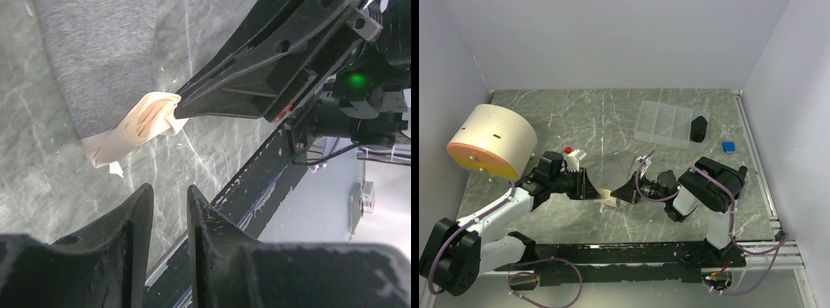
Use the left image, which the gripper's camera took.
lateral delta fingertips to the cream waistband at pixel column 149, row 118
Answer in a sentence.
To be in line with the cream waistband at pixel column 149, row 118, the fingertips should slide 0.5 in to the left.
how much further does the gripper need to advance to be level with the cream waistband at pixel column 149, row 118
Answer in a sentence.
The cream waistband at pixel column 149, row 118 lies ahead of the gripper tips, along the gripper axis, by 2.0 in.
